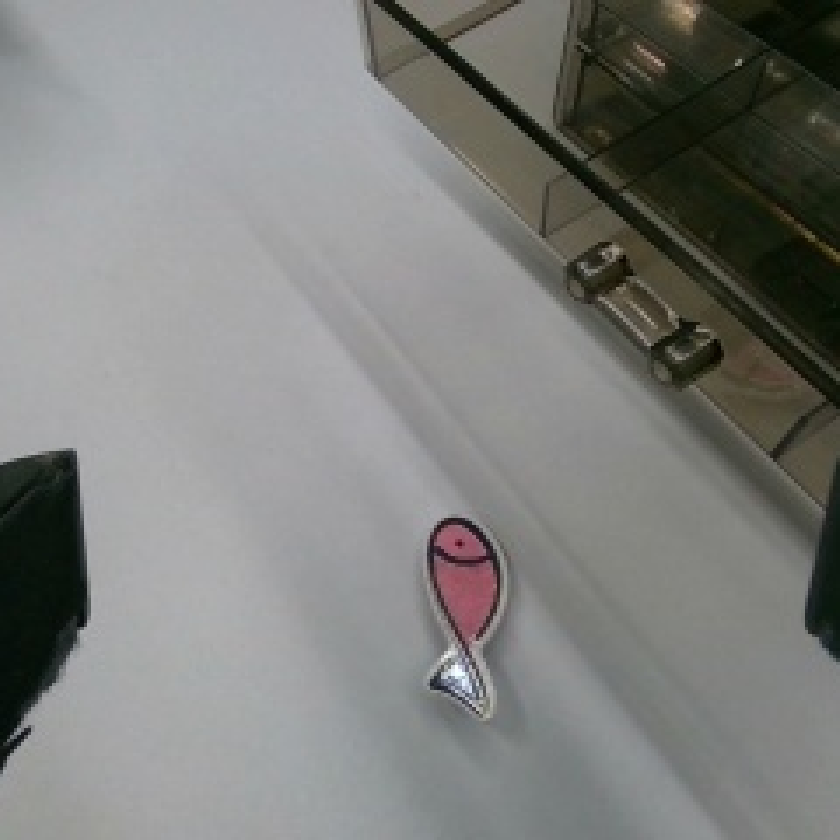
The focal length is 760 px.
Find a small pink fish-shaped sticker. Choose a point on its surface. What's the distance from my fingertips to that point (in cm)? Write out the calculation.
Where the fingertips would meet: pixel (430, 464), depth: about 11.2 cm
Small pink fish-shaped sticker: pixel (467, 561), depth: about 20.7 cm
Ahead = object depth - fingertip depth = 20.7 - 11.2 = 9.5 cm
Right of the fingertips: about 1.8 cm
Down from the fingertips: about 3.2 cm
Distance = sqrt(ahead^2 + right^2 + down^2) = sqrt(9.5^2 + 1.8^2 + 3.2^2) = 10.2 cm
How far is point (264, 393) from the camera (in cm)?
24.3
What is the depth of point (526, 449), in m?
0.226
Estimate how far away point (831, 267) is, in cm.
21.3
